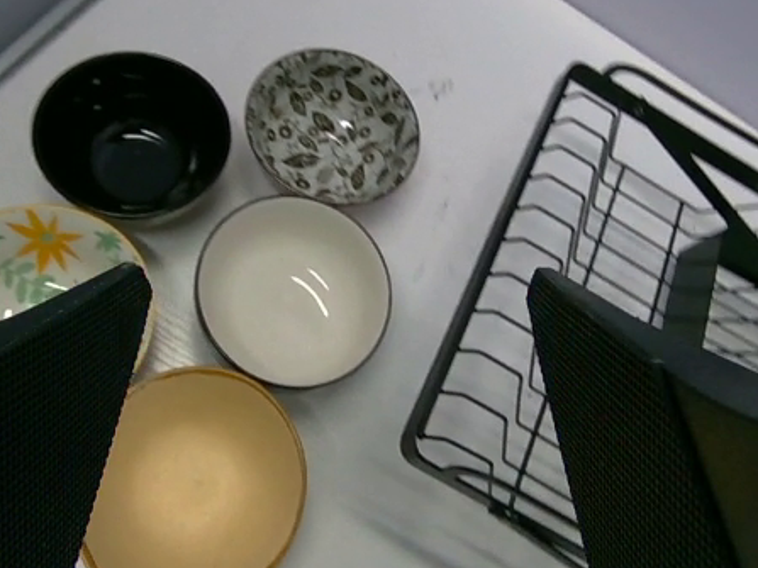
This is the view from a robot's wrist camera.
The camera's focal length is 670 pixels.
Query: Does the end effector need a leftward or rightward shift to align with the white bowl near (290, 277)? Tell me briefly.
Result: left
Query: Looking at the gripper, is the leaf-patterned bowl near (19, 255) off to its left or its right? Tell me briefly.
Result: Left, judging by the image.
